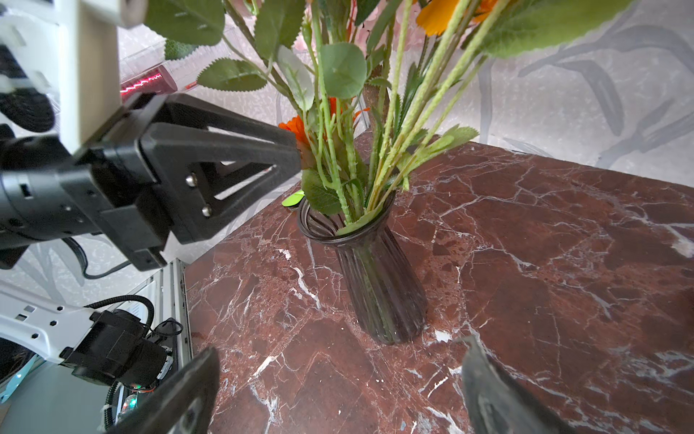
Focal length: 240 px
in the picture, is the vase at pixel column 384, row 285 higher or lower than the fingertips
higher
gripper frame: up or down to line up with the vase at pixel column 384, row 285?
down
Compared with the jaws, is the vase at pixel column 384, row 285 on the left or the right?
right
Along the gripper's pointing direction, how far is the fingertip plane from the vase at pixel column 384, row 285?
14.2 cm
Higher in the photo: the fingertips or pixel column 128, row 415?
the fingertips
